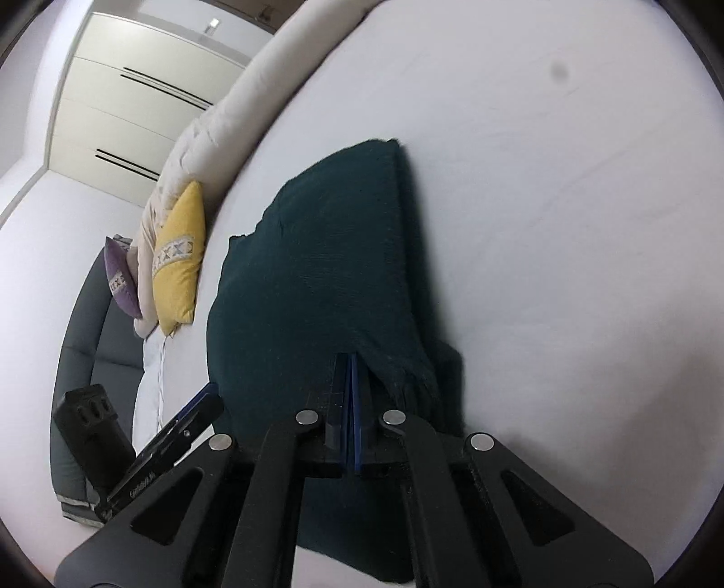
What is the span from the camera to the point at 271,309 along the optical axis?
0.577 feet

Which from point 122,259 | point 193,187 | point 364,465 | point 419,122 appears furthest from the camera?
point 122,259

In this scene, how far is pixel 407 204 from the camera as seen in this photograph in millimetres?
168

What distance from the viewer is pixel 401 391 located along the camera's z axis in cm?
10.2

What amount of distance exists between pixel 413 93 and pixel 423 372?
0.229m

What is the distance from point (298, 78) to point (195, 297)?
68.4 centimetres

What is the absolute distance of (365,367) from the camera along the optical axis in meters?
0.114

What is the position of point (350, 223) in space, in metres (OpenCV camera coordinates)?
(-0.005, -0.041, 0.157)

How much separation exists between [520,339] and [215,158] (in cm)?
89.3

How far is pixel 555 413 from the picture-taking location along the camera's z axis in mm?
79

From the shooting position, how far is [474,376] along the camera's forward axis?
0.108 m

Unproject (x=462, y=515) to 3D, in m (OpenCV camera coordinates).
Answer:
(0.021, 0.045, 0.041)

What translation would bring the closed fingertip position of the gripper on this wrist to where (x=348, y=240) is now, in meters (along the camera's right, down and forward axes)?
(-0.007, -0.067, 0.024)

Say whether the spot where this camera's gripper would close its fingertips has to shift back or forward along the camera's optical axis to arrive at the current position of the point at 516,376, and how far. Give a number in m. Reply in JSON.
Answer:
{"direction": "back", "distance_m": 0.034}

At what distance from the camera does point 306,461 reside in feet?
0.213

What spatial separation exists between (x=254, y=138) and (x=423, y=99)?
25.89 inches

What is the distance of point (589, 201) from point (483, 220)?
0.181ft

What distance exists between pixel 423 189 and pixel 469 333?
0.307 ft

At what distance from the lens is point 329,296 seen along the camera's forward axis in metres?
0.150

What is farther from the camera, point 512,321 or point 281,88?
point 281,88

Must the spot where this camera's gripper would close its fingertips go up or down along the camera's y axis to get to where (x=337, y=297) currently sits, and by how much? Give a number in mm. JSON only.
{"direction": "up", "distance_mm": 35}

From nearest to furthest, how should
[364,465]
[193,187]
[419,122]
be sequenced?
[364,465]
[419,122]
[193,187]

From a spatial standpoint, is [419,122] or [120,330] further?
[120,330]

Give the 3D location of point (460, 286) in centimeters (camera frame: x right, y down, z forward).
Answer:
(4.8, -0.4, 12.6)

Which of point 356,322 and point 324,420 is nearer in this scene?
point 324,420

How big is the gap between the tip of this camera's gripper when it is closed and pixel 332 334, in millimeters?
26

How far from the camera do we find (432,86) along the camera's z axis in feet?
0.591
